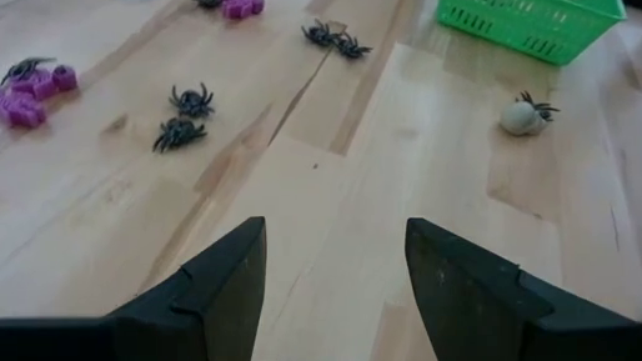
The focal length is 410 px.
Q: left or right of the gripper, the small black spider at (190, 103)?
A: Left
Q: How far ahead of the fingertips, along the approach axis, is the small black spider at (190, 103) in centimetres? No need to be exact.
A: 15 cm
